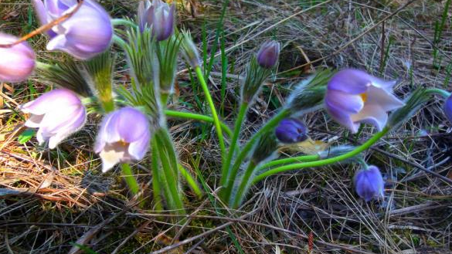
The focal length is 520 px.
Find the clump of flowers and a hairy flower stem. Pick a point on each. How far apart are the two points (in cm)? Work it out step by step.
Clump of flowers: pixel (157, 83), depth ≈ 30.4 cm
Hairy flower stem: pixel (323, 161), depth ≈ 33.3 cm
Gap in the image plane ≈ 11.3 cm
Depth gap = 33.3 - 30.4 = 2.9 cm
Total distance = sqrt(gap in the image plane^2 + depth gap^2) = sqrt(11.3^2 + 2.9^2) = 11.7 cm
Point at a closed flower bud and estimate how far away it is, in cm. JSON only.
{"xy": [76, 27], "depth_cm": 26.9}
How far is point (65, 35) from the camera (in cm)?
26.7
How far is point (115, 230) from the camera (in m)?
0.348
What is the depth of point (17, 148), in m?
0.413
